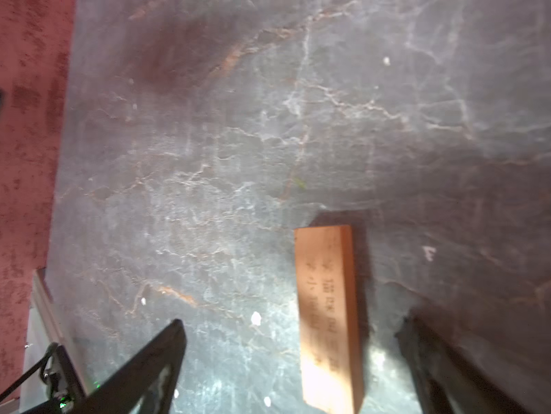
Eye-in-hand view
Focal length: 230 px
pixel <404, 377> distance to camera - 9.1 cm
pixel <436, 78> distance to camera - 8.8 cm
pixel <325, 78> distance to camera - 11.7 cm
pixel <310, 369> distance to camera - 10.2 cm
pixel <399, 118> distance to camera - 9.6 cm
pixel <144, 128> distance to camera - 23.6 cm
